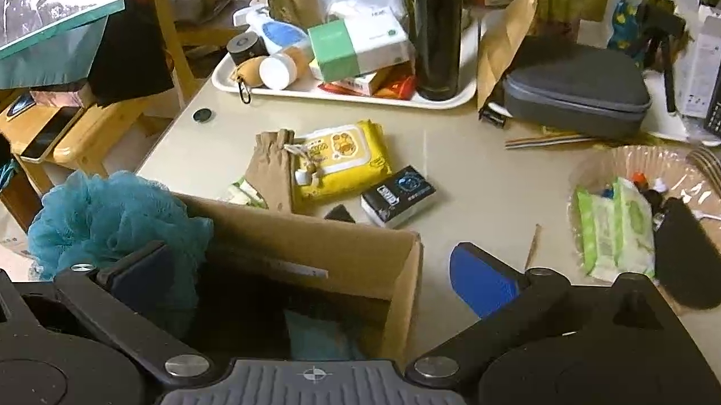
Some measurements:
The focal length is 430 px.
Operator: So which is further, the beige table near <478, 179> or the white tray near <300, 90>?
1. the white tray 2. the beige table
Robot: 1
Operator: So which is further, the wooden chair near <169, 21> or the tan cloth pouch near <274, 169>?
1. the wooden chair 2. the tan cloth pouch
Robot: 1
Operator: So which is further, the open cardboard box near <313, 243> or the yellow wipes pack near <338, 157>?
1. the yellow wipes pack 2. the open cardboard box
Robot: 1
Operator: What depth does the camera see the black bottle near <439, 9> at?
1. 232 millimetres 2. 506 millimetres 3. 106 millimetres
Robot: 2
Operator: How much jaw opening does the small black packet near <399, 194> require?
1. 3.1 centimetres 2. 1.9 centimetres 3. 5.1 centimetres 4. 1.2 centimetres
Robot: 3
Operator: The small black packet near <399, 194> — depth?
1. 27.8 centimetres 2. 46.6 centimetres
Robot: 2
